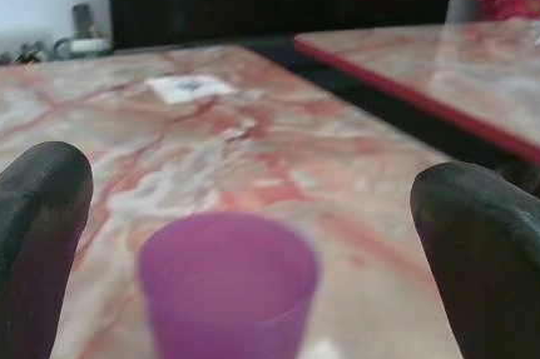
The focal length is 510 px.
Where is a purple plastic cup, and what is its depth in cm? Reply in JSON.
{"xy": [229, 277], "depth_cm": 22.4}
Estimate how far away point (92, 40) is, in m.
1.298
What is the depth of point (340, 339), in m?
0.282
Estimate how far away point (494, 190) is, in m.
0.080
